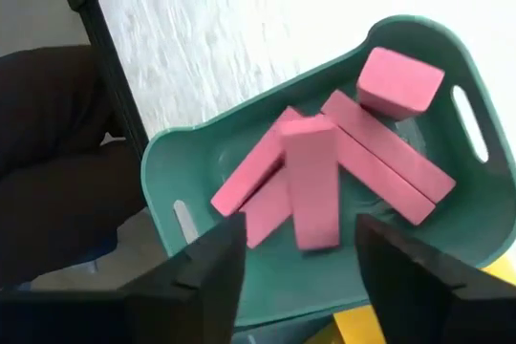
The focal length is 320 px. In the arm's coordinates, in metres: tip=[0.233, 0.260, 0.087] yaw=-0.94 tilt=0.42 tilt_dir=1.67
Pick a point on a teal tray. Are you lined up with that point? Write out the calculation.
Teal tray: at (492, 206)
Going straight down, the gripper lands at: (337, 194)
Gap right in the picture ≈ 0.065 m
Gap up in the picture ≈ 0.004 m
Picture right, in the arm's axes = (cos(yaw), sin(yaw)) = (cos(-0.94), sin(-0.94)) = (0.590, -0.808)
Picture up, in the arm's axes = (-sin(yaw), cos(yaw)) = (0.808, 0.590)
Move = gap right · picture right + gap up · picture up = 0.065 · (0.590, -0.808) + 0.004 · (0.808, 0.590) = (0.042, -0.050) m
Goal = tip + move = (0.233, 0.260) + (0.042, -0.050) = (0.275, 0.210) m
Distance to move = √(0.042² + (-0.050)²) = 0.065 m
Lined up (within 0.02 m)? 0.065 ≥ 0.02, so no
